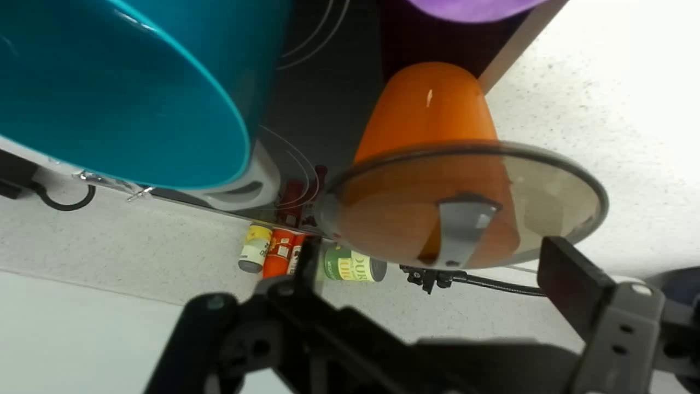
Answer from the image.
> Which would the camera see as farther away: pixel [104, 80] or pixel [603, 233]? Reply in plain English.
I think pixel [603, 233].
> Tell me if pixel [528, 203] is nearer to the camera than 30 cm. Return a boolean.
True
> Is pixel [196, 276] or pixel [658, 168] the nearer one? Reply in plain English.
Pixel [658, 168], it seems.
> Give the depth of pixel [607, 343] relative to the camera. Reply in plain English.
About 8.6 cm.
